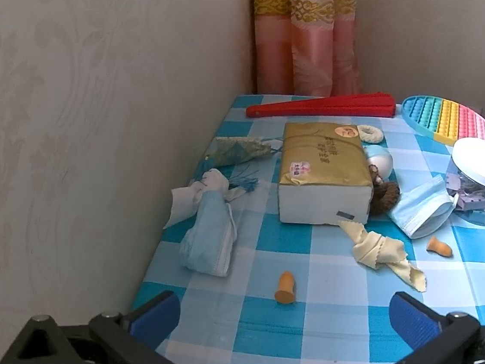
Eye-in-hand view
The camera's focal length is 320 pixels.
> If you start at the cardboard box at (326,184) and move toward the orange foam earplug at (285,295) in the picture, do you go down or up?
Down
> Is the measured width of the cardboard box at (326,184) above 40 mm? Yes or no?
Yes
